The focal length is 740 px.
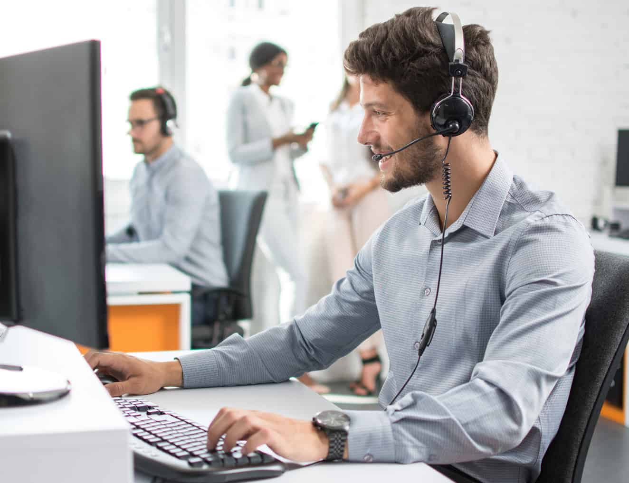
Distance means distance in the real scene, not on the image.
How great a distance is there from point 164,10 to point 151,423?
3120 millimetres

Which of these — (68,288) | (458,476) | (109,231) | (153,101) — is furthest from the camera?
(109,231)

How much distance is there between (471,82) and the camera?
1.22m

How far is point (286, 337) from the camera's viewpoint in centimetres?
131

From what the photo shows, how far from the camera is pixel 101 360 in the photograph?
116cm

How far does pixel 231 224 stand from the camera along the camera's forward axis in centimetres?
288

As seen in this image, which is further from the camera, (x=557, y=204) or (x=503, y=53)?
(x=503, y=53)

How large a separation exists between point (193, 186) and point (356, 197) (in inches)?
39.5

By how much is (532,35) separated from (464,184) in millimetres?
3247

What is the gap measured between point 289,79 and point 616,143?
1.90 metres

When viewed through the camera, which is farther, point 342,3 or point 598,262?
point 342,3

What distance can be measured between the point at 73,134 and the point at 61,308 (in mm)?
188

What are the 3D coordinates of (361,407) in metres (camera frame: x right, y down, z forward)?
(0.21, 0.74, 3.30)

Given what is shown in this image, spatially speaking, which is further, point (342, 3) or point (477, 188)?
point (342, 3)

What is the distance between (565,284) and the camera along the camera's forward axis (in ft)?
3.33

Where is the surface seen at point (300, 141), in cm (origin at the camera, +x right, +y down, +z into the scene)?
(-7, -49, 357)

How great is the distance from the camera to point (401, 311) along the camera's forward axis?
125 centimetres

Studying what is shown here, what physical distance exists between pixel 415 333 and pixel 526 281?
0.79ft

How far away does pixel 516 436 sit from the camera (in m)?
0.94

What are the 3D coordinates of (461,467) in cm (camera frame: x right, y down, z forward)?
(22, 33, 109)

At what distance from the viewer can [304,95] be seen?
3.90 meters

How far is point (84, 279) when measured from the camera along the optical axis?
763mm

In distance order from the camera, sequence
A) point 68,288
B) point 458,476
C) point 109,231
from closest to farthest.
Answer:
point 68,288, point 458,476, point 109,231
